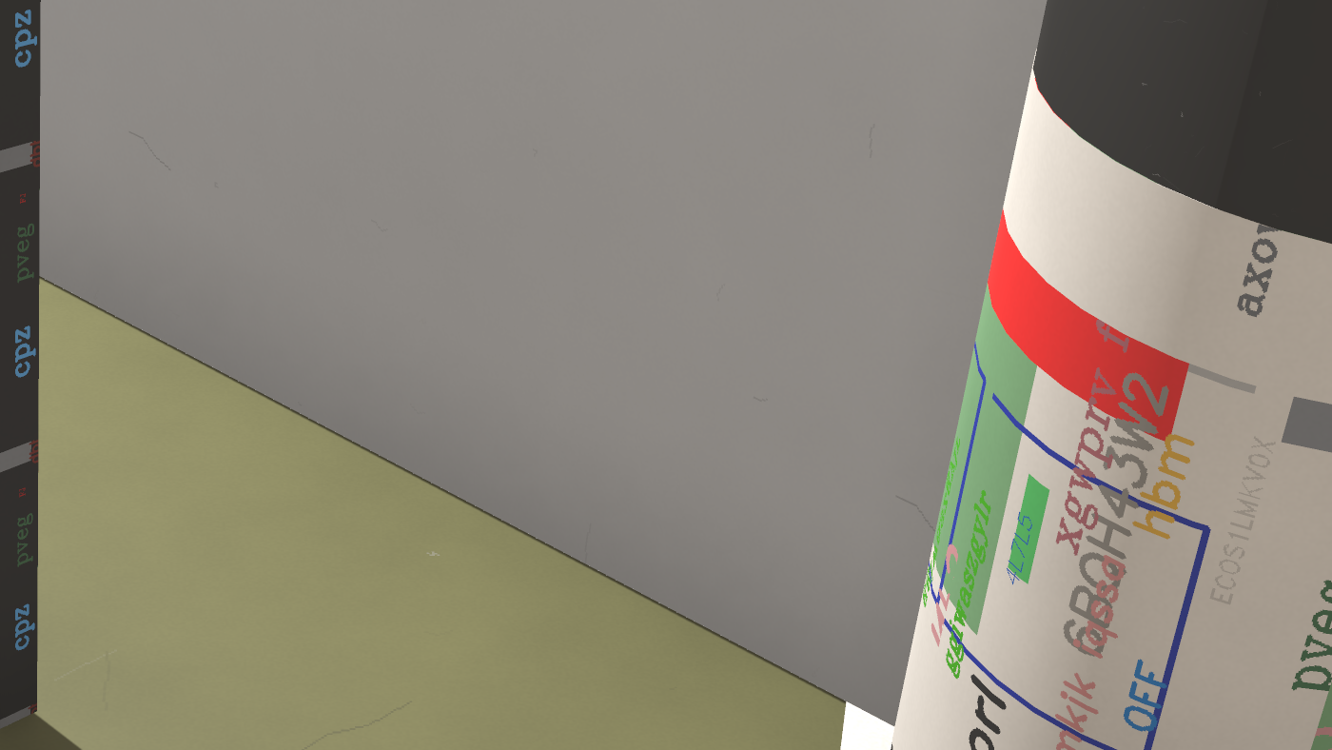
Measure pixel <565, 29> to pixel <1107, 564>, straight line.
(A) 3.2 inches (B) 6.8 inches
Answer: (B) 6.8 inches
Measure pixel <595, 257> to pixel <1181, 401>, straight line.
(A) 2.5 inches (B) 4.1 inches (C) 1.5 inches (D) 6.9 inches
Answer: (D) 6.9 inches
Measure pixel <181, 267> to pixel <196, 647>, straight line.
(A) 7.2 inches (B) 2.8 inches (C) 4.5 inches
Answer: (C) 4.5 inches
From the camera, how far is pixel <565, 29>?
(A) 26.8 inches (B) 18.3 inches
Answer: (B) 18.3 inches
